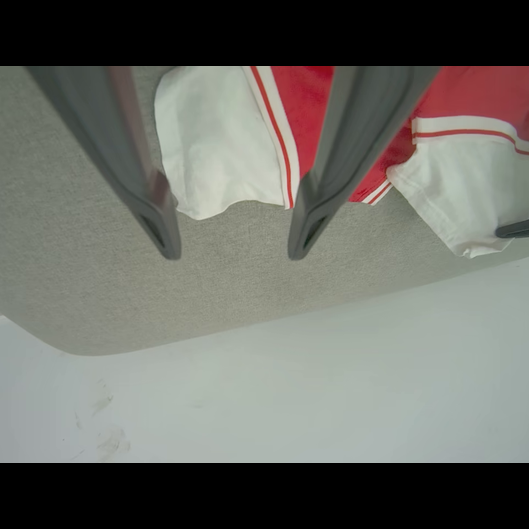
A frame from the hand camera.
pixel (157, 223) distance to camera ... 86 mm
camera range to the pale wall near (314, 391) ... 567 mm
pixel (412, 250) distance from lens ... 398 mm
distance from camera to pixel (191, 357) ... 607 mm
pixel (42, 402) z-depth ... 533 mm
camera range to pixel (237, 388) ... 566 mm
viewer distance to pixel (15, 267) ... 250 mm
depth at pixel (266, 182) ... 243 mm
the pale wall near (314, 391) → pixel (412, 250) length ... 347 mm
